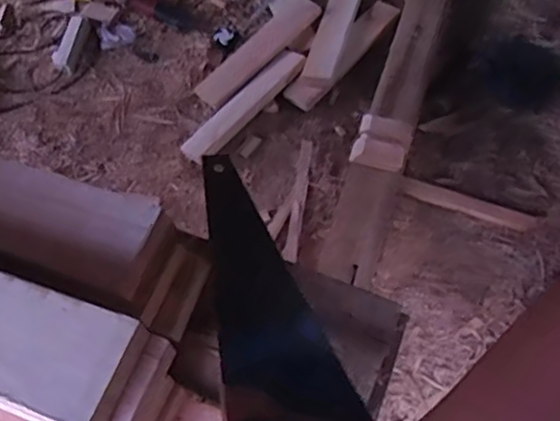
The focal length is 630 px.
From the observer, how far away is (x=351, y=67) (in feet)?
5.191

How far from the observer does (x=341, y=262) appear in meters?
1.323

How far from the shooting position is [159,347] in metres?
0.463

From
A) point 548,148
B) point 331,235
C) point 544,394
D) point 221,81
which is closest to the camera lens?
point 544,394

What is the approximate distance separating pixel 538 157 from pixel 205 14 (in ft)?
3.184

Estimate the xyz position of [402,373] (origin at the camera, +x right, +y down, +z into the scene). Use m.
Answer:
(0.250, 0.330, 1.294)

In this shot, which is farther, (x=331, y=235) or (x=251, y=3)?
(x=251, y=3)

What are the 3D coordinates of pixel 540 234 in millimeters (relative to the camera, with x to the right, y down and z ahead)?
(576, 53, 1399)

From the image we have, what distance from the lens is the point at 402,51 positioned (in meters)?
1.574

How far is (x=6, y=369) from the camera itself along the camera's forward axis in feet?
1.404

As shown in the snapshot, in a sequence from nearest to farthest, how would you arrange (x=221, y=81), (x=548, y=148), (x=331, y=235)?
(x=331, y=235) < (x=548, y=148) < (x=221, y=81)

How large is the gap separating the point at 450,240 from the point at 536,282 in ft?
0.653

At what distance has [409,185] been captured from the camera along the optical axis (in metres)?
1.456

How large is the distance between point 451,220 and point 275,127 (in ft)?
1.613

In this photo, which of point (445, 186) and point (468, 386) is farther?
point (445, 186)

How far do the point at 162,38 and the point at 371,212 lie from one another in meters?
0.793

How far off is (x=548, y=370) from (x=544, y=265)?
1.094 meters

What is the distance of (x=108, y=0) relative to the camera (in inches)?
69.83

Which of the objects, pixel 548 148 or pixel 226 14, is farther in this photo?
pixel 226 14

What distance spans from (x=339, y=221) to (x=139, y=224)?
850 millimetres

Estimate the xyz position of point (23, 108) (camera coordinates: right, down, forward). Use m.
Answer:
(-0.676, -0.268, 1.644)

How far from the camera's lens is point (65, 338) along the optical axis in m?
0.437

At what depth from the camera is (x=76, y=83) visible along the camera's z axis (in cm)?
166.4
